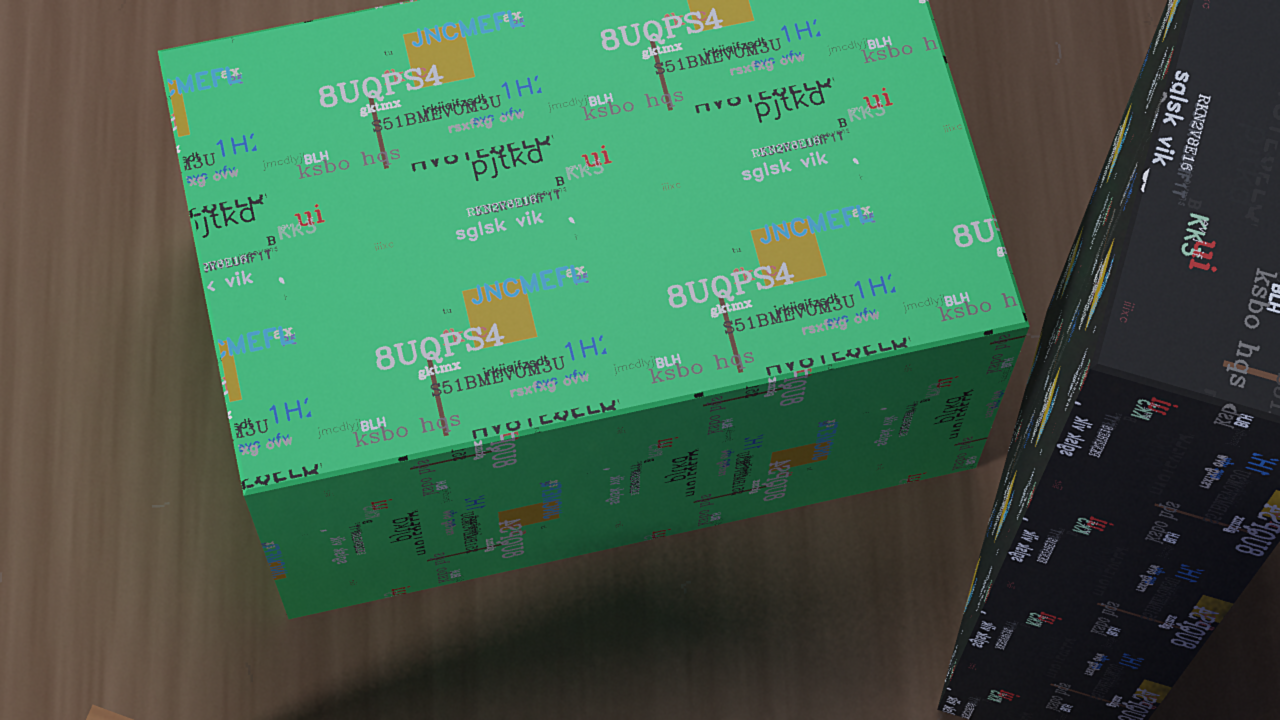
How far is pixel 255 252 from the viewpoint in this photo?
1.745 feet

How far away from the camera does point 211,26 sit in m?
0.643

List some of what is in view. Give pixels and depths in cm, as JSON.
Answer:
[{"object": "box", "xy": [583, 274], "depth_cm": 53.1}]

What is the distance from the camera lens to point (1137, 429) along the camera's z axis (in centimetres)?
41.8

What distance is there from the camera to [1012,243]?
24.61 inches

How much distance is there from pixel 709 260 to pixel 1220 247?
143 mm

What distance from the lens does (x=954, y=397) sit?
557 millimetres

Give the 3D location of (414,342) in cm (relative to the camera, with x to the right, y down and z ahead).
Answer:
(-4.3, -0.3, 52.5)

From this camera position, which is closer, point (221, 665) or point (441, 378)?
point (441, 378)

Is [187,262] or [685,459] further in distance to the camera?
[187,262]

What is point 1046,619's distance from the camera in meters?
0.510

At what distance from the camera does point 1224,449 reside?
41.5 cm

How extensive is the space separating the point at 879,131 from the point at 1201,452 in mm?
143

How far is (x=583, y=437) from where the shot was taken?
528 millimetres

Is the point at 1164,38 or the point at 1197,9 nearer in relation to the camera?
the point at 1197,9

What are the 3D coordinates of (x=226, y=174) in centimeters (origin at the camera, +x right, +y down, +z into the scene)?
(-8.0, -3.6, 53.8)

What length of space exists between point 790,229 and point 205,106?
117 mm

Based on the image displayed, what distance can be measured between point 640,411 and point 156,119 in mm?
170
